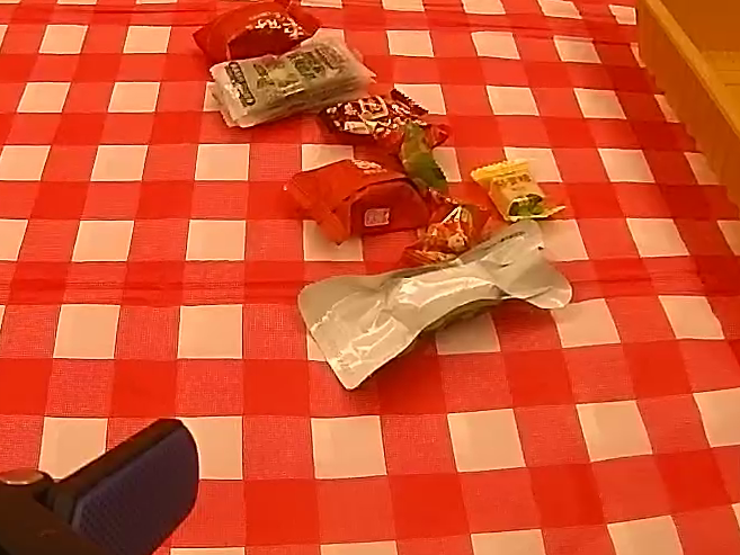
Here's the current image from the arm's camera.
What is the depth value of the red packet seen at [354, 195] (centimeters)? 37.8 cm.
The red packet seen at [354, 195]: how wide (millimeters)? 35 mm.
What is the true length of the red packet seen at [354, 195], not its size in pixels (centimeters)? 5.4 cm.
